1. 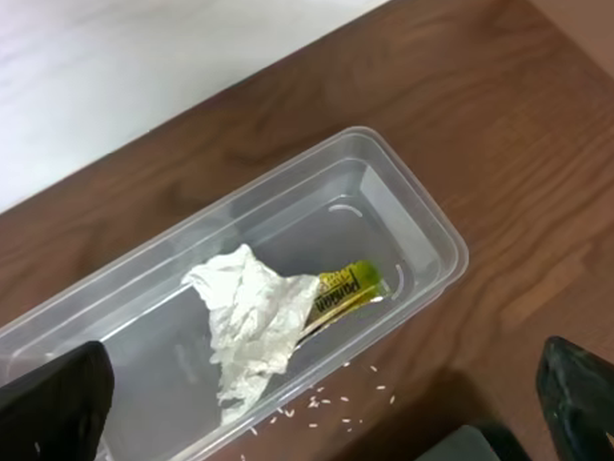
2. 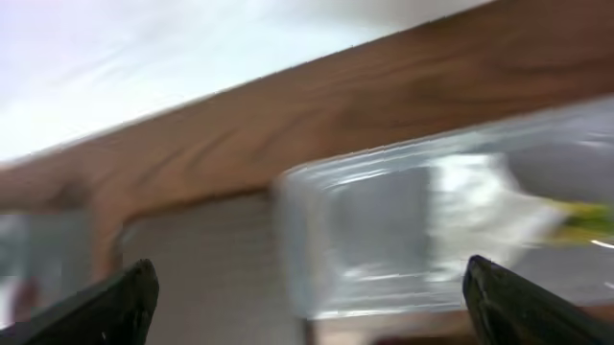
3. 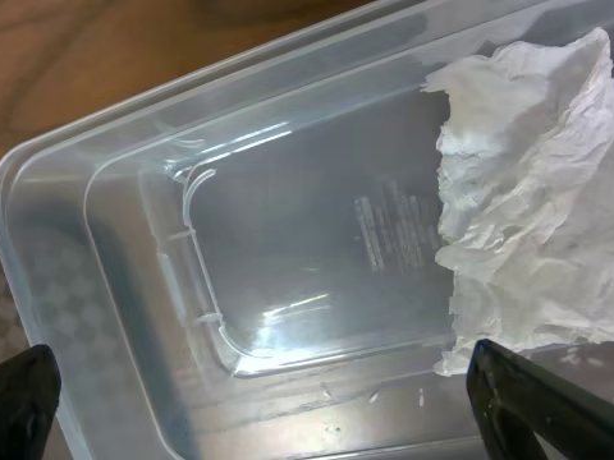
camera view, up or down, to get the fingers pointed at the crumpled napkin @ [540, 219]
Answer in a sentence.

Seen from the hand camera, aiming at the crumpled napkin @ [540, 219] calls for a shift up.

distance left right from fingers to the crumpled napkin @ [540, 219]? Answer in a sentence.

In the left-right direction, the crumpled napkin @ [540, 219] is displaced from the claw by 10.4 cm right.

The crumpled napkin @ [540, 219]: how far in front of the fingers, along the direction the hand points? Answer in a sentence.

Depth-wise, along the approach, the crumpled napkin @ [540, 219] lies in front of the fingers by 6.8 cm.

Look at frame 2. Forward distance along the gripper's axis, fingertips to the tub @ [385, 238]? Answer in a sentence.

In the gripper's forward direction, the gap from the tips to the tub @ [385, 238] measures 21.4 cm.

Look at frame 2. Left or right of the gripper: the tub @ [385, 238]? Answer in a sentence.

Relative to my fingers, the tub @ [385, 238] is on my right.

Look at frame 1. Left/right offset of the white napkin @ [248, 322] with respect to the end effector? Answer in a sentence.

The lateral offset of the white napkin @ [248, 322] from the gripper fingertips is 5.4 cm left.

